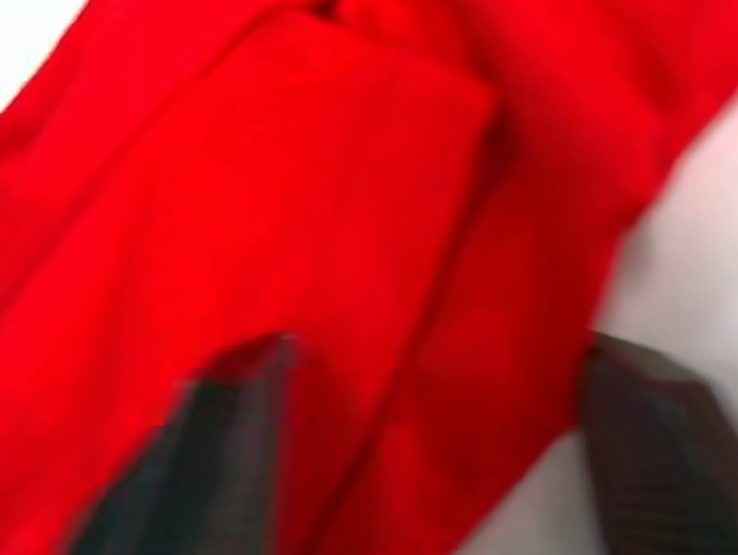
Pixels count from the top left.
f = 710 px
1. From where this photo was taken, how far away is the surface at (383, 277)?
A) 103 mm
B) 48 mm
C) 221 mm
A
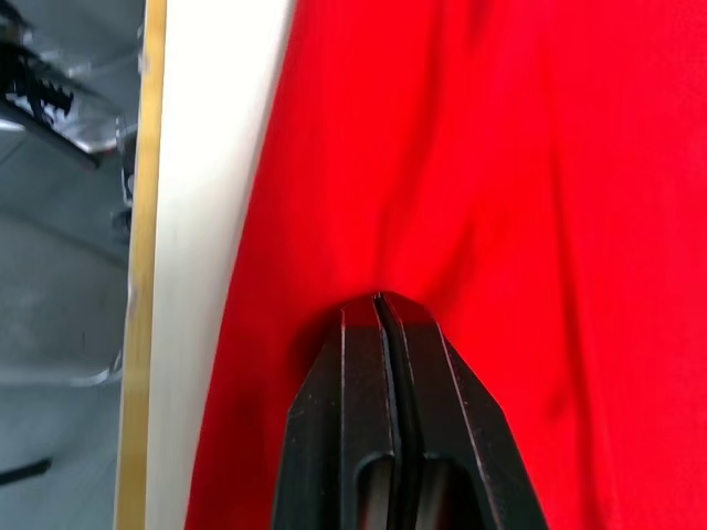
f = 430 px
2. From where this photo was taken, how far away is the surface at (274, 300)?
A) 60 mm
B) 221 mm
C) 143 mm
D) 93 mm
D
